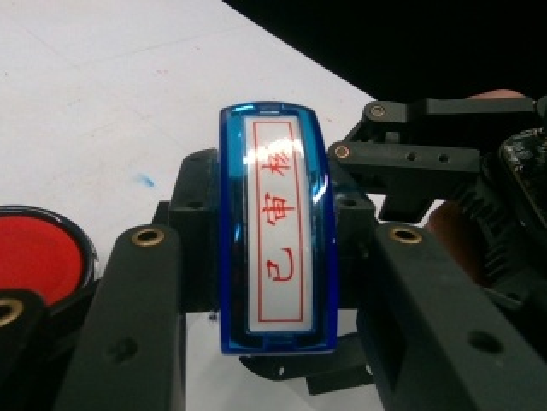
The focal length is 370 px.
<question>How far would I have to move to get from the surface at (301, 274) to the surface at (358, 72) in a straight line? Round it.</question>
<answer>Around 59 centimetres, point to point.</answer>
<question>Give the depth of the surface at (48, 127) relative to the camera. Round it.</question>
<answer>It's about 22 centimetres away.</answer>
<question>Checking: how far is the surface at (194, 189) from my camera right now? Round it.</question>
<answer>Estimated at 9 centimetres.</answer>
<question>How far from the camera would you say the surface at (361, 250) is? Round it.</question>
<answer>It's about 9 centimetres away.</answer>
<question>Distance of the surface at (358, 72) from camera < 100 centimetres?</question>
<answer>yes</answer>
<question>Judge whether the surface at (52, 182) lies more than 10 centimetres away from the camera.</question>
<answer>yes</answer>
